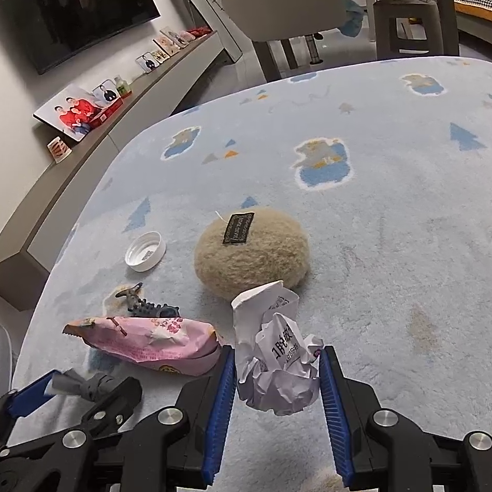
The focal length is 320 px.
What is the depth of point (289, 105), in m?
0.378
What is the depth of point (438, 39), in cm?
88.5
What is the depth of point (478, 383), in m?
0.136
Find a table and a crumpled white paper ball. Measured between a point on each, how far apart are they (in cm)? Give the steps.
Table: at (457, 180), depth ≈ 22.0 cm
Crumpled white paper ball: at (275, 361), depth ≈ 11.4 cm
Gap in the image plane ≈ 18.6 cm
Depth gap = 22.0 - 11.4 = 10.6 cm
Total distance = sqrt(gap in the image plane^2 + depth gap^2) = sqrt(18.6^2 + 10.6^2) = 21.4 cm
